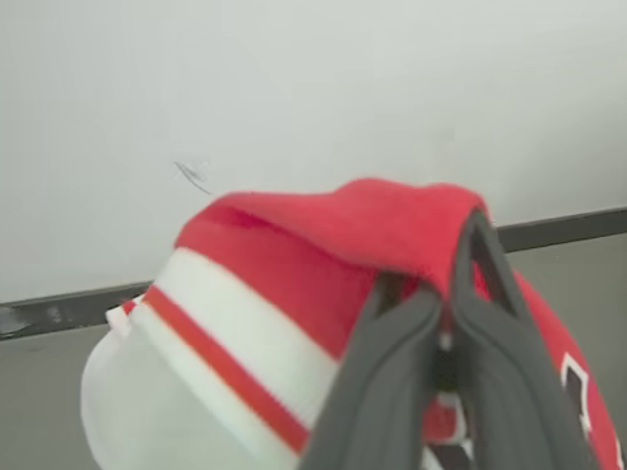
<question>How much more distant from the viewpoint is the surface at column 352, row 163 than the surface at column 130, row 37 in cm? Don't use digits.</question>
<answer>Twelve centimetres.</answer>
<question>How much more distant from the viewpoint is the surface at column 37, row 340 than the surface at column 553, row 56 in cm? Don't use digits.</question>
<answer>Eleven centimetres.</answer>
<question>Give an estimate of the distance between the surface at column 37, row 340 and the surface at column 55, row 284. Measure in cm. Don't use digits.</question>
<answer>Seven centimetres.</answer>
<question>Is it more than 110 centimetres from the camera to the surface at column 467, row 134? (Y/N)</question>
<answer>N.</answer>
<question>What's the z-distance of the surface at column 55, row 284 from the camera in cm? Don't use digits.</question>
<answer>Seventy-one centimetres.</answer>
